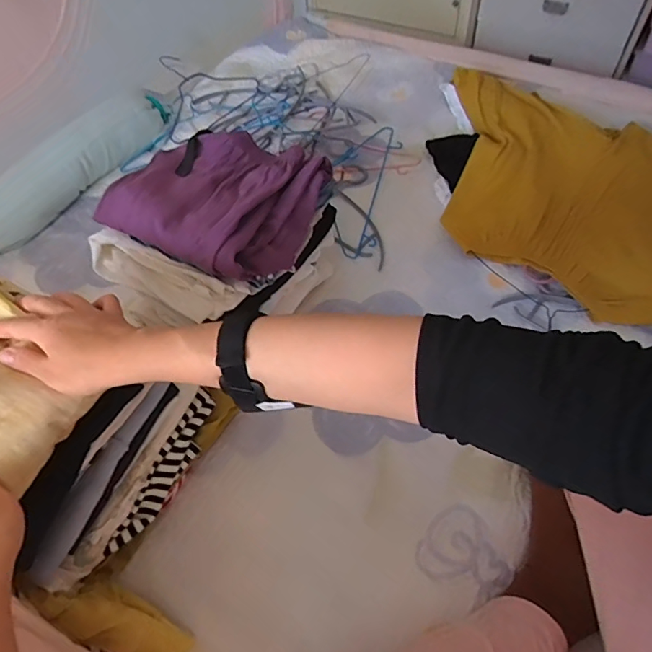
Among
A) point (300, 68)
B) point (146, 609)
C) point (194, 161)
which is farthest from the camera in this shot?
point (300, 68)

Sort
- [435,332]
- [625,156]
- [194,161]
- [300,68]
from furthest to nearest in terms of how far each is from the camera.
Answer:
[300,68]
[625,156]
[194,161]
[435,332]

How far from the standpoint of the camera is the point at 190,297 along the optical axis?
0.61 m

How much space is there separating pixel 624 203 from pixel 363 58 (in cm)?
65.4

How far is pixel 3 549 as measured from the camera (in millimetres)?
308

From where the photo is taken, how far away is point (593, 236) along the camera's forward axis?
2.657 feet

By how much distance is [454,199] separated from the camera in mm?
830

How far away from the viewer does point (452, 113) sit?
3.349ft

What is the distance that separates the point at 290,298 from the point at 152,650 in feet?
1.54

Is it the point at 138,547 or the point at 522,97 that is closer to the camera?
the point at 138,547

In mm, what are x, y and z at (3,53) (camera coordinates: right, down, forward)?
(-508, -431, 740)

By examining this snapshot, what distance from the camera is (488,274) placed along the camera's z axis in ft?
2.55

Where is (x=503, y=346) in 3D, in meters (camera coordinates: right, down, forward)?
(0.108, 0.012, 0.284)

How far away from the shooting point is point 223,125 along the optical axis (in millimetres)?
1030

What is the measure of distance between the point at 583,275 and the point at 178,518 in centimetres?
70.8

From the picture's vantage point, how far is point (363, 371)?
0.987 ft

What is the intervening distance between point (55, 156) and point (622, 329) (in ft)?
3.36

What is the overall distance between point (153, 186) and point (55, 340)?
31.0 cm

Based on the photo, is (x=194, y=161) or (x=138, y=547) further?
(x=194, y=161)

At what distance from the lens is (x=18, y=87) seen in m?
0.78

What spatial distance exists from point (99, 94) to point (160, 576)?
85.5 cm

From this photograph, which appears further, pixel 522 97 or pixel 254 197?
pixel 522 97

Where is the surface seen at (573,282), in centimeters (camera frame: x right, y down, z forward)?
(40.4, -7.1, 76.5)
